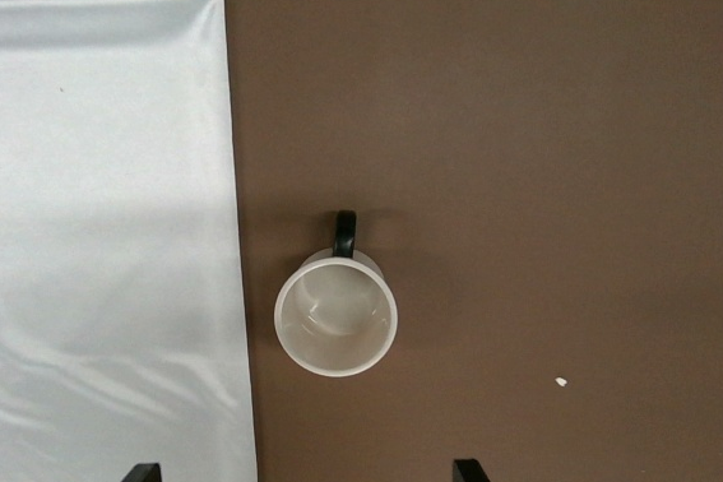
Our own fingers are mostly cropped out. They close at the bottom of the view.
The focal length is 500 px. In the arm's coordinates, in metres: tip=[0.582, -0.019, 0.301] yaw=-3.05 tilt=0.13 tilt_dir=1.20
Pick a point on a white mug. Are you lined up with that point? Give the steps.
White mug: pixel (334, 318)
Going straight down, the gripper lands at: (345, 278)
Error right in the picture ≈ -0.012 m
Error up in the picture ≈ -0.038 m
Picture right, in the arm's axes = (cos(yaw), sin(yaw)) = (cos(-3.05), sin(-3.05)) = (-0.996, -0.091)
Picture up, in the arm's axes = (-sin(yaw), cos(yaw)) = (0.091, -0.996)
Move = error right · picture right + error up · picture up = -0.012 · (-0.996, -0.091) + (-0.038) · (0.091, -0.996) = (0.008, 0.039) m
New position = tip + move = (0.582, -0.019) + (0.008, 0.039) = (0.590, 0.020) m
Length of the move = √(0.008² + 0.039²) = 0.040 m
Lined up (within 0.02 m)? 0.040 ≥ 0.02, so no
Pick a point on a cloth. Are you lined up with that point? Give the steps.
Cloth: pixel (72, 262)
Going straight down, the gripper lands at: (345, 278)
Error right in the picture ≈ -0.259 m
Error up in the picture ≈ 0.018 m
Picture right, in the arm's axes = (cos(yaw), sin(yaw)) = (cos(-3.05), sin(-3.05)) = (-0.996, -0.091)
Picture up, in the arm's axes = (-sin(yaw), cos(yaw)) = (0.091, -0.996)
Move = error right · picture right + error up · picture up = -0.259 · (-0.996, -0.091) + 0.018 · (0.091, -0.996) = (0.260, 0.006) m
New position = tip + move = (0.582, -0.019) + (0.260, 0.006) = (0.842, -0.013) m
Length of the move = √(0.260² + 0.006²) = 0.260 m
Lined up (within 0.02 m)? 0.260 ≥ 0.02, so no
